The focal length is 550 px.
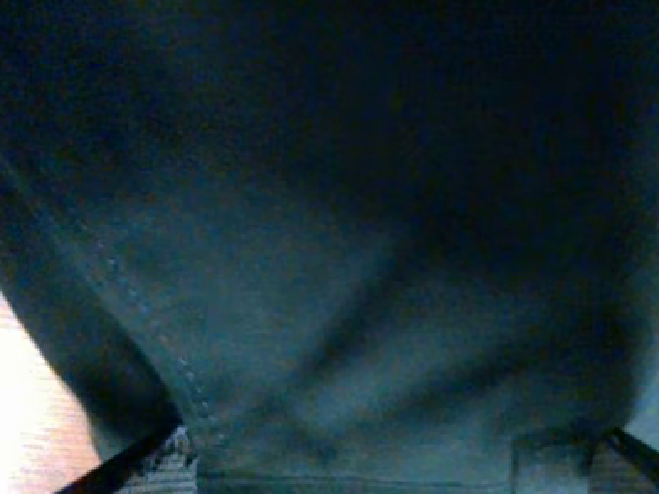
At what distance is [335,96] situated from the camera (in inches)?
3.17

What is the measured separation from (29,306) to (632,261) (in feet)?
0.34

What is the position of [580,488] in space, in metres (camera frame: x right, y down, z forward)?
(0.050, 0.048, 0.103)

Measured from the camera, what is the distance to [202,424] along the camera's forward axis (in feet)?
0.34

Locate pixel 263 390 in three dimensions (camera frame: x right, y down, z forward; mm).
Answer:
(-12, 26, 100)

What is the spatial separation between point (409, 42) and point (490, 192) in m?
0.03

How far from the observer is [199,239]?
0.09 metres

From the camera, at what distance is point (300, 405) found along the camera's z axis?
101 millimetres

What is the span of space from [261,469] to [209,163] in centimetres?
6.1

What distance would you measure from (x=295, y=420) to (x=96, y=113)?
62 millimetres

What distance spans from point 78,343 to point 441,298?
0.209ft

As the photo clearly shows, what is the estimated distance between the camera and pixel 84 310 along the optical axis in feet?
0.32

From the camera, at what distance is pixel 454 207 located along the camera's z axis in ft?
0.29

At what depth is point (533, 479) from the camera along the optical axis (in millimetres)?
105

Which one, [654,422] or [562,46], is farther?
[654,422]

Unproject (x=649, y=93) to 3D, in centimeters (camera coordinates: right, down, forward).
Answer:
(4.9, -2.4, 7.8)

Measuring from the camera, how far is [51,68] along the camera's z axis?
0.08 metres

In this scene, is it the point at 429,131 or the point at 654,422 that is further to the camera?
the point at 654,422

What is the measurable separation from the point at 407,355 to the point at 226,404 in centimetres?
3.4

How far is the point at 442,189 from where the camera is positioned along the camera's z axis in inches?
3.40

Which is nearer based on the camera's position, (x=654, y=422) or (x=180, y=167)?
(x=180, y=167)
